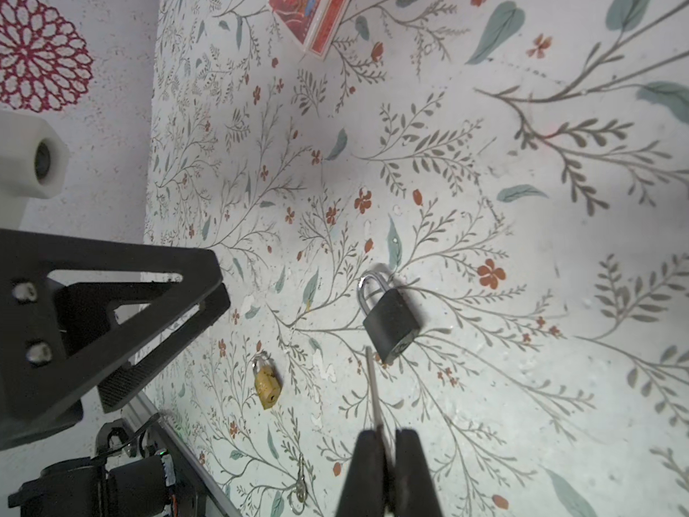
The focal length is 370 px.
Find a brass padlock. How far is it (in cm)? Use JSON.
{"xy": [267, 379], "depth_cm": 31.3}
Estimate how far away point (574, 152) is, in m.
0.160
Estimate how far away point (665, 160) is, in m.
0.138
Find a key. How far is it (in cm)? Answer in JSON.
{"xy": [372, 391], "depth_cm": 22.5}
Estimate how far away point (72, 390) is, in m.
0.130
